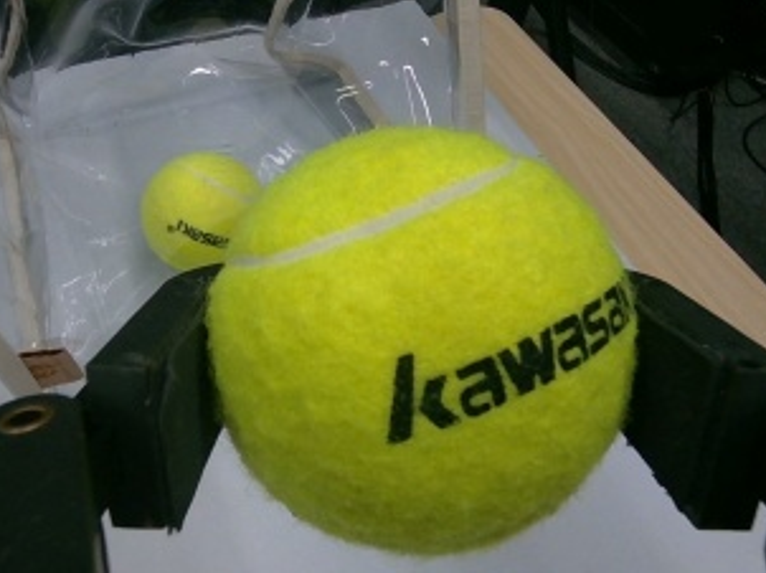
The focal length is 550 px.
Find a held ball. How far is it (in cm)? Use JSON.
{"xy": [424, 346], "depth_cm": 6.7}
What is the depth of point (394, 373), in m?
0.067
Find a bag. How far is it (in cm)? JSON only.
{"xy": [19, 193], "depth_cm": 34.2}
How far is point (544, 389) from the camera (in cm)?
7.0
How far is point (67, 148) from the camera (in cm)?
36.8
